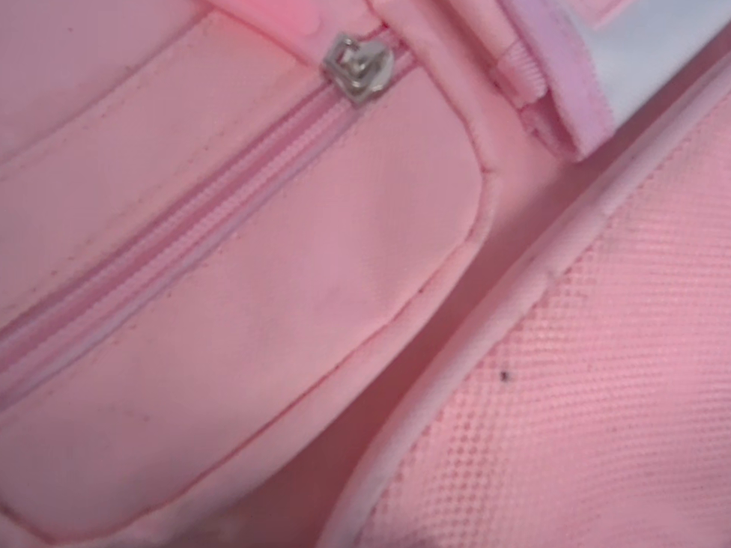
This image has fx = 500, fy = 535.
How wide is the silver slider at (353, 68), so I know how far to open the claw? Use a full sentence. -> The estimated width of the silver slider at (353, 68) is 1.4cm.
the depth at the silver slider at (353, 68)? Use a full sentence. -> The silver slider at (353, 68) sits 10.2cm from the camera.
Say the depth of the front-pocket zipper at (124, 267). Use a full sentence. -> The camera sees the front-pocket zipper at (124, 267) at a depth of 8.6cm.
